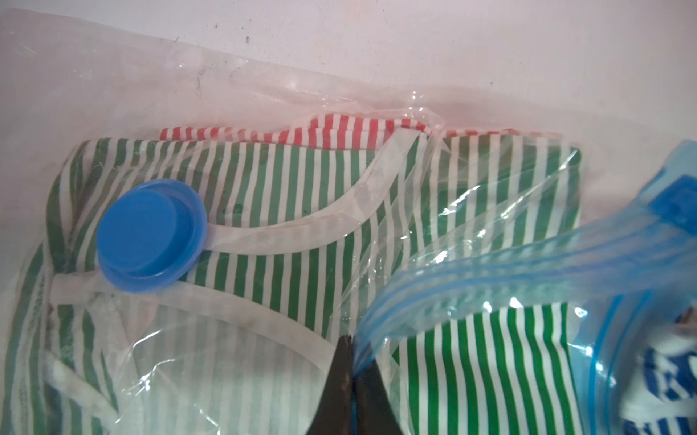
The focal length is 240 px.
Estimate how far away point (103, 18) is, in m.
0.196
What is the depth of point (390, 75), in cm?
18.5
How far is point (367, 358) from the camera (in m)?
0.080
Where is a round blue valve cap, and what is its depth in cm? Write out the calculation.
Pixel: (151, 230)
Endpoints: (121, 197), (182, 275)
Size in the image = √((182 - 121)² + (275 - 197)²) = 99 px
True size ≈ 4.5 cm
Depth = focal length · true size / size in the image = 240 · 4.5 / 99 = 10.9 cm
